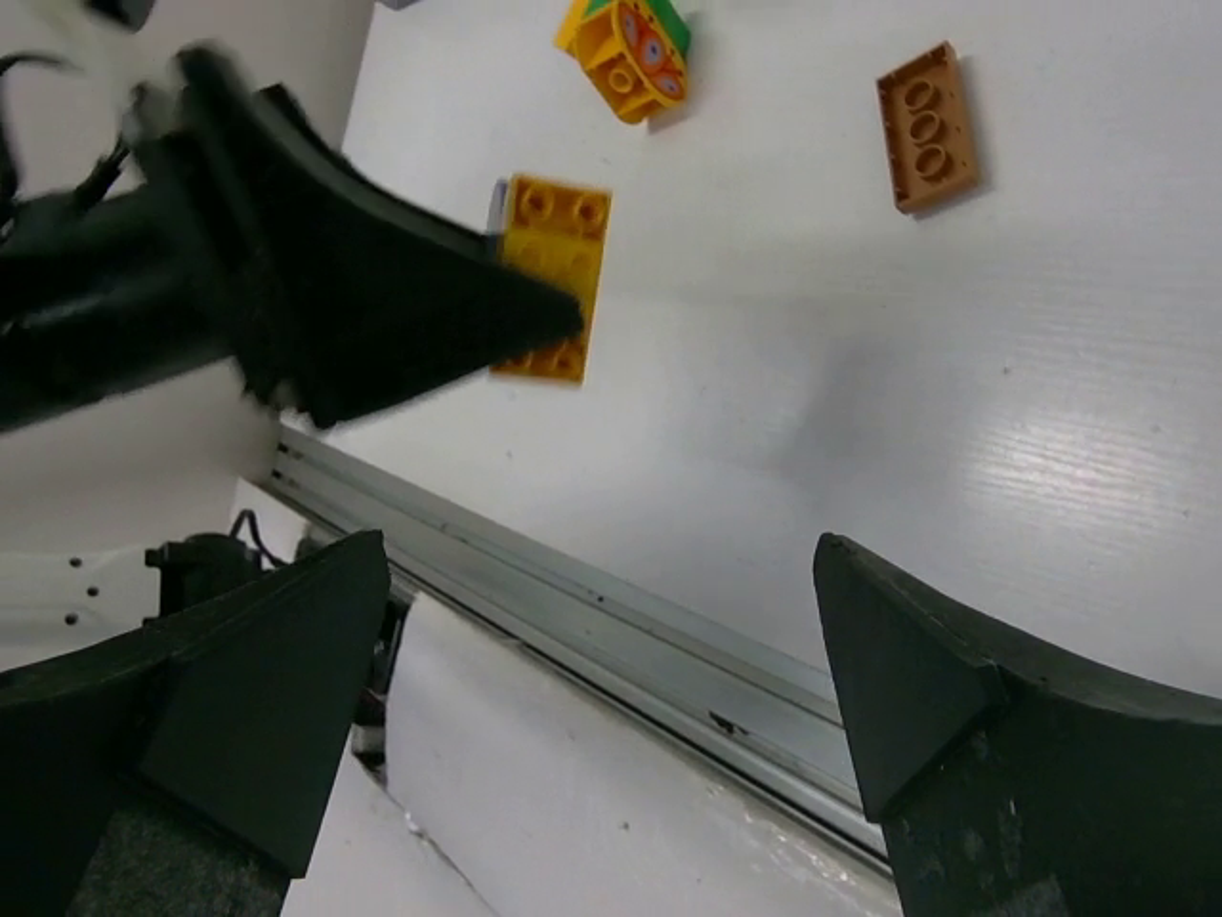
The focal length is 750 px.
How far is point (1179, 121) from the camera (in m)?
0.252
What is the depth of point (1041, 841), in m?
0.068
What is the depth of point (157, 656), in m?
0.083
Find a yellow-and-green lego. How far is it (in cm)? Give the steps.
Pixel: (631, 46)
Edge pixels: (579, 62), (686, 62)
Span in the image = 686 - 579 = 107 px
Real span ≈ 6.0 cm
Distance = focal length · real span / span in the image = 750 · 6.0 / 107 = 42.1 cm
